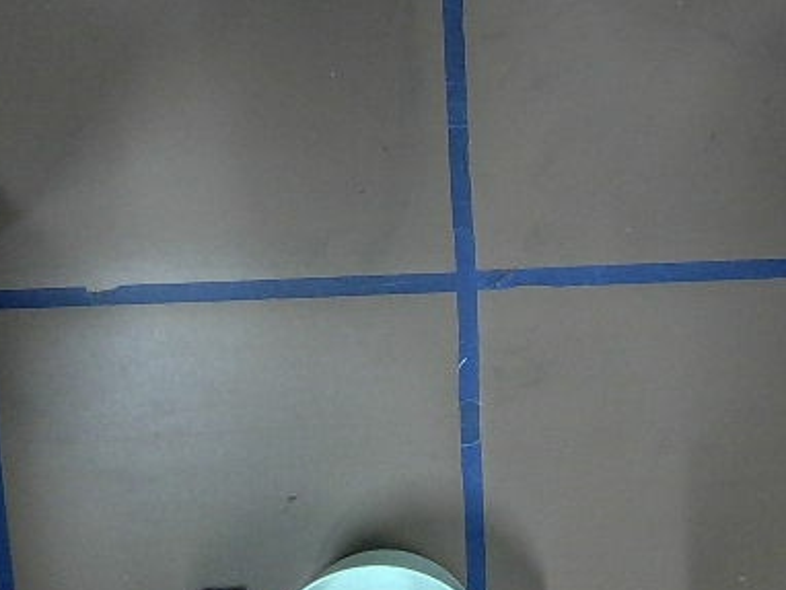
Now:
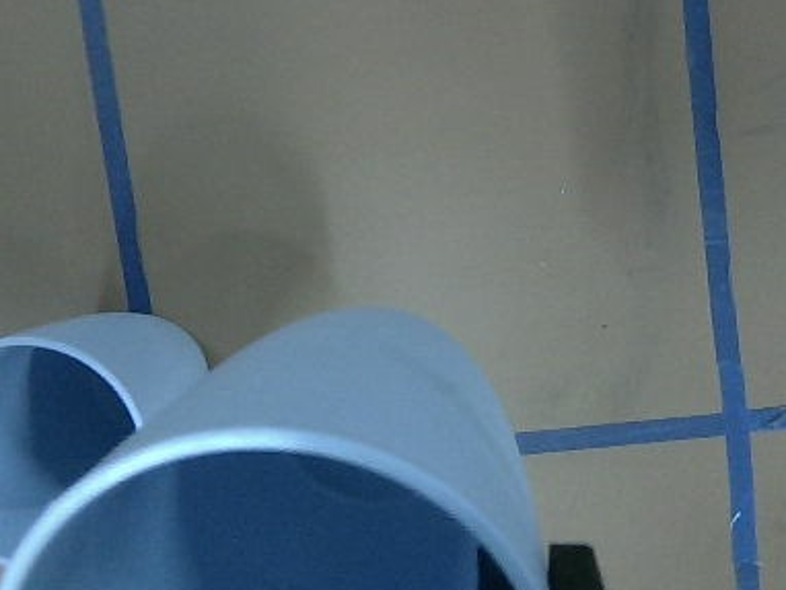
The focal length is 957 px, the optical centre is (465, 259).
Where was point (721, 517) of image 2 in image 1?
[450, 361]
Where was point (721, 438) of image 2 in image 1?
[453, 294]
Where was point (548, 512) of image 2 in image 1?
[304, 348]
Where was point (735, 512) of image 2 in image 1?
[462, 358]
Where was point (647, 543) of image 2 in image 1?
[388, 380]
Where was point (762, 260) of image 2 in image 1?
[494, 144]
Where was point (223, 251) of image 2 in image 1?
[41, 102]
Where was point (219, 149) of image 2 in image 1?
[43, 13]
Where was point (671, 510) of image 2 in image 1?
[410, 353]
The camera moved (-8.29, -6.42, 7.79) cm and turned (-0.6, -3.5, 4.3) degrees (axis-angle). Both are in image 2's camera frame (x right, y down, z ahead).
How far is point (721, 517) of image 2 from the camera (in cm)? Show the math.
In image 1: (450, 361)
Lens distortion: small
Corrected for the turn = (450, 361) rotated by (0.6, 3.5, -4.3) degrees = (516, 350)
Disparity in x = 516 - 721 = -205 px
Pixels from centre = 516 - 465 = 51 px
Depth = (focal length * move right - pixels from centre * move ahead) / disparity = (957 * (-8.29) - 51 * 7.79) / (-205) = (-7933.53 - 397.29) / (-205) = -8330.82 / (-205) = 40.6 cm
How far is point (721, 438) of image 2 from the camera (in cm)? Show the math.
In image 1: (453, 294)
Lens distortion: small
Corrected for the turn = (453, 294) rotated by (0.6, 3.5, -4.3) degrees = (514, 283)
Disparity in x = 514 - 721 = -207 px
Pixels from centre = 514 - 465 = 49 px
Depth = (focal length * move right - pixels from centre * move ahead) / disparity = (957 * (-8.29) - 49 * 7.79) / (-207) = (-7933.53 - 381.71) / (-207) = -8315.24 / (-207) = 40.2 cm
